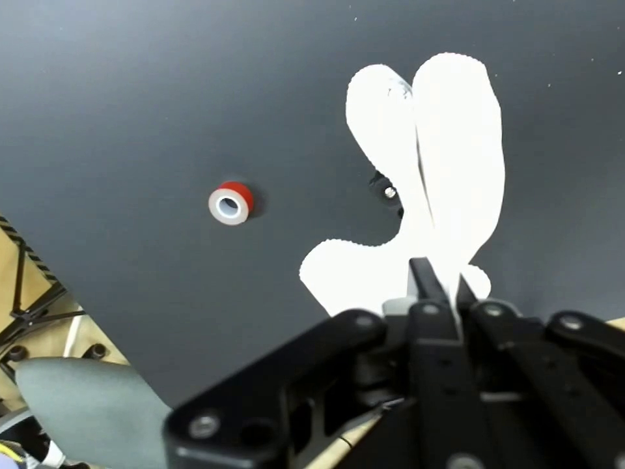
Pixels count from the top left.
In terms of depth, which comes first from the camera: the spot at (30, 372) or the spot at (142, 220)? The spot at (142, 220).
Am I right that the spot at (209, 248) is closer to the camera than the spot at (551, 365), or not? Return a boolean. false
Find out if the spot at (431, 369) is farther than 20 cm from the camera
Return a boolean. false
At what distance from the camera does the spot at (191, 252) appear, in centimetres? Roughly 70.6 cm.
